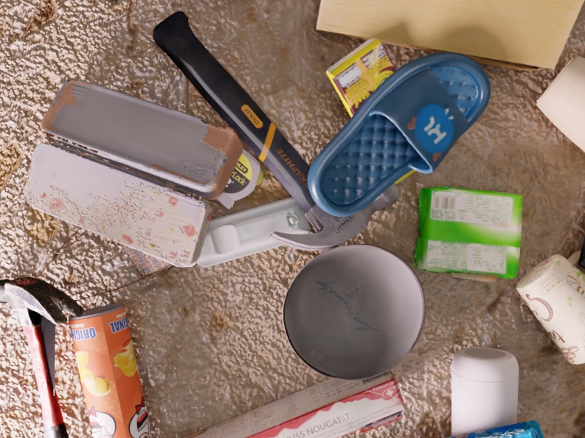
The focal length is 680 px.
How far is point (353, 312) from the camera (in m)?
0.711
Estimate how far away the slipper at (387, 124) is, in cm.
67.6
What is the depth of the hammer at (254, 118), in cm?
73.2
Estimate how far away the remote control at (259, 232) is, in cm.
75.4
